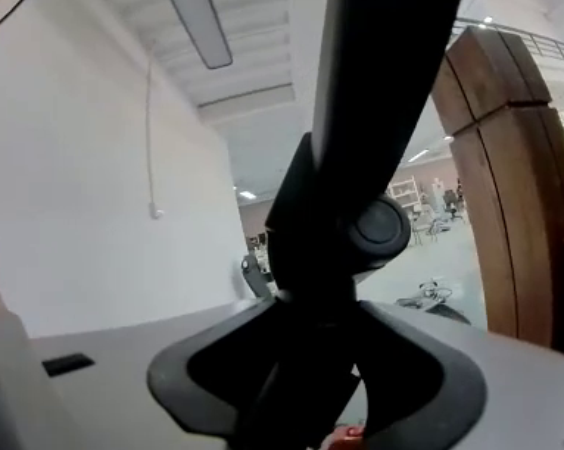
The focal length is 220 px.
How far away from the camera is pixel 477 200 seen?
29.0 cm

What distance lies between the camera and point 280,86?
2.27 meters

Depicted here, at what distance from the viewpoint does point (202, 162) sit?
238.3cm

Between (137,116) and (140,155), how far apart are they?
10.59 inches

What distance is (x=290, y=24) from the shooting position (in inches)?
51.32

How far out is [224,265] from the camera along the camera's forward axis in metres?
2.41

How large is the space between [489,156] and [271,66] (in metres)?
2.30

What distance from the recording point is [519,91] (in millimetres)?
169

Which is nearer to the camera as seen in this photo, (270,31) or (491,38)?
(491,38)

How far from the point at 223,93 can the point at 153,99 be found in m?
0.97

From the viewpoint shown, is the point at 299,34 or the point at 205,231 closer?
the point at 299,34

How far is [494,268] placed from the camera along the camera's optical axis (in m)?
0.28

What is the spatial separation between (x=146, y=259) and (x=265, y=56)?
1940 millimetres

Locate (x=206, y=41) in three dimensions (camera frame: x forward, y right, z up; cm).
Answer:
(108.9, -51.2, 109.5)

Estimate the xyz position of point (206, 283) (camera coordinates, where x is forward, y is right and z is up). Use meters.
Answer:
(1.912, -0.649, -0.503)

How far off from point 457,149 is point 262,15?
1.81 m

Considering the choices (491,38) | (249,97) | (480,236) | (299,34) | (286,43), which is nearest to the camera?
(491,38)

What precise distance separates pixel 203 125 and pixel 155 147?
47.82 inches

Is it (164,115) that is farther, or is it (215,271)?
(215,271)

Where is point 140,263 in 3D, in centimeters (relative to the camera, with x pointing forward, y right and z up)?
(117.1, -78.4, -22.8)

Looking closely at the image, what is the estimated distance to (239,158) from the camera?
4057 millimetres

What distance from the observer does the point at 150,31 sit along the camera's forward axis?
121.1 cm

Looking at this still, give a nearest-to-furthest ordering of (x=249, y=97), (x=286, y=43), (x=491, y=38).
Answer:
(x=491, y=38), (x=286, y=43), (x=249, y=97)
